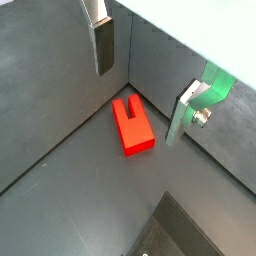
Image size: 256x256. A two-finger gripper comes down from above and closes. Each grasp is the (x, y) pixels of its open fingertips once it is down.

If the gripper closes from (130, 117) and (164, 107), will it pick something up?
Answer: No

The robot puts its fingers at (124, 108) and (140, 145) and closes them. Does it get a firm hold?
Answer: No

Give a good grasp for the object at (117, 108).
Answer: [[113, 132], [149, 119]]

